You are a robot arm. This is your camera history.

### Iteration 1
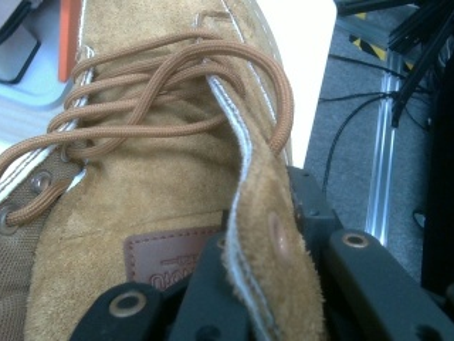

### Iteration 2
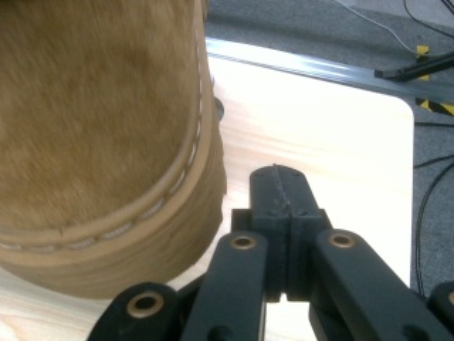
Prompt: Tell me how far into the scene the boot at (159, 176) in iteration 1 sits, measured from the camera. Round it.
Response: roughly 0.16 m

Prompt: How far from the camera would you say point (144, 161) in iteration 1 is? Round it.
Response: roughly 0.16 m

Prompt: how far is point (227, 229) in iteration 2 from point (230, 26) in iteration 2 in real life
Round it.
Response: roughly 1.23 m

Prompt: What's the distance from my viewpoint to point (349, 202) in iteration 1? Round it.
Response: roughly 1.09 m

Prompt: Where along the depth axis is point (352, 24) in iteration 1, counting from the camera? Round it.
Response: roughly 1.26 m

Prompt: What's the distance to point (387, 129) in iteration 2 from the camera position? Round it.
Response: roughly 0.36 m

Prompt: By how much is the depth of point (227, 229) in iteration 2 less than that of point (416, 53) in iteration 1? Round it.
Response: 0.95 m

